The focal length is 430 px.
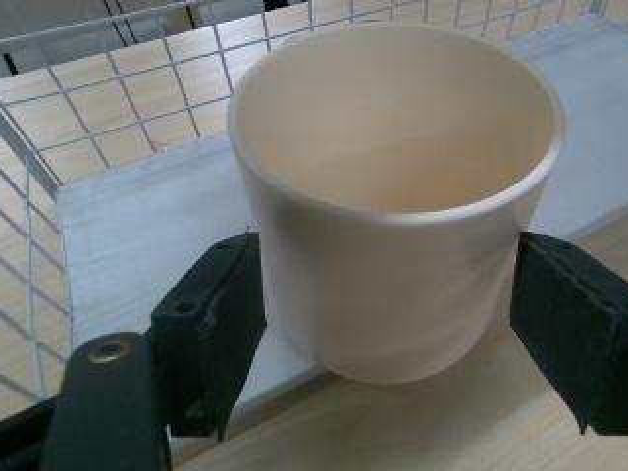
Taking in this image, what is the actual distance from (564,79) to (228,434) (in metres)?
0.285

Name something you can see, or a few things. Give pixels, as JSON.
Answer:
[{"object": "cream cup", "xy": [393, 197]}]

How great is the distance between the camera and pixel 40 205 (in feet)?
0.800

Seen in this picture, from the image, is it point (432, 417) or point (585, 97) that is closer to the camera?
point (432, 417)

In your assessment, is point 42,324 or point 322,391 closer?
point 322,391

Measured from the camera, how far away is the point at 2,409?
0.174 meters

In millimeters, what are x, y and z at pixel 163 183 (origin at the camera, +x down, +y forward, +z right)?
(-28, 232, -79)

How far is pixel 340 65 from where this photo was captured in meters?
0.148

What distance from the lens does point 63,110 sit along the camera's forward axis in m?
0.305

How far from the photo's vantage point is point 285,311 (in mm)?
142

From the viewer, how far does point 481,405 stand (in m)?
0.159

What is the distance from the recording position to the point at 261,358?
16.3cm

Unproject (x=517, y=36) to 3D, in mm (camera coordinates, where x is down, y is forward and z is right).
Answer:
(-149, 305, 152)

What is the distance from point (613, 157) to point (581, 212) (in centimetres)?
4.9

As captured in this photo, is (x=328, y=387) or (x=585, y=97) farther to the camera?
(x=585, y=97)

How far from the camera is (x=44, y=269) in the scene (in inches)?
8.50

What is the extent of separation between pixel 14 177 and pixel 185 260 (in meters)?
0.141

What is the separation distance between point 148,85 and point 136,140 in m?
0.066
